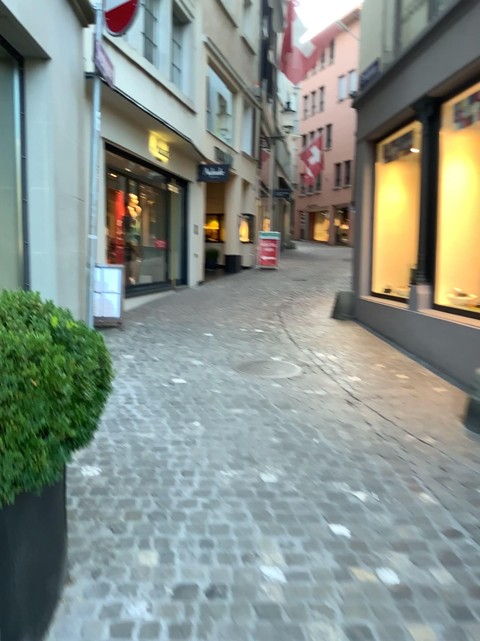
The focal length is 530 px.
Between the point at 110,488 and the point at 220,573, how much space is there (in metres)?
0.91

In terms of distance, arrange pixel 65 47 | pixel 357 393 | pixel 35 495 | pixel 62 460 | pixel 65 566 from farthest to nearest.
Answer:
pixel 357 393 → pixel 65 47 → pixel 65 566 → pixel 35 495 → pixel 62 460

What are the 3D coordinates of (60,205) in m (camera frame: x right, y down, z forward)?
(-1.32, -0.80, 3.93)

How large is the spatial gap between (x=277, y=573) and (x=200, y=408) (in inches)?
80.7

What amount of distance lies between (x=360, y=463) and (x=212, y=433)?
99 centimetres

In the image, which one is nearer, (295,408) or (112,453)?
(112,453)

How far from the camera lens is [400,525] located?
254 centimetres

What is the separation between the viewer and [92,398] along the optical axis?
1590 mm

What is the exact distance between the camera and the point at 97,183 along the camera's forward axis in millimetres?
4383

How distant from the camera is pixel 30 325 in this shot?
1.55m

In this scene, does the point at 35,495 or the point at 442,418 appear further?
the point at 442,418

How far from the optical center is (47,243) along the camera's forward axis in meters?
3.88

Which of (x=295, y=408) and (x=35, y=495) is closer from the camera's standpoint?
(x=35, y=495)

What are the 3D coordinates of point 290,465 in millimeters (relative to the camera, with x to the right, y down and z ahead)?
(302, 900, 3143)

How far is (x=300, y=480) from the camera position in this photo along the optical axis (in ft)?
9.70

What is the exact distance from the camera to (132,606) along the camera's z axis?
191cm

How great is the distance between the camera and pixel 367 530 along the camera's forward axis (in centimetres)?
248

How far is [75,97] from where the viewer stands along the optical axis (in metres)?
3.92

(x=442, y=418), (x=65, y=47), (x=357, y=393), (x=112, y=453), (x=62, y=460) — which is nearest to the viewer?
(x=62, y=460)

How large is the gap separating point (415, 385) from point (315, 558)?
301cm

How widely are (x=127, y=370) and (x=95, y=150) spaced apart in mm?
1984

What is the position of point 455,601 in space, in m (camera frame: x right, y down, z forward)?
(0.82, 1.09, 2.01)

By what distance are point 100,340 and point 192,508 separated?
1.31 metres
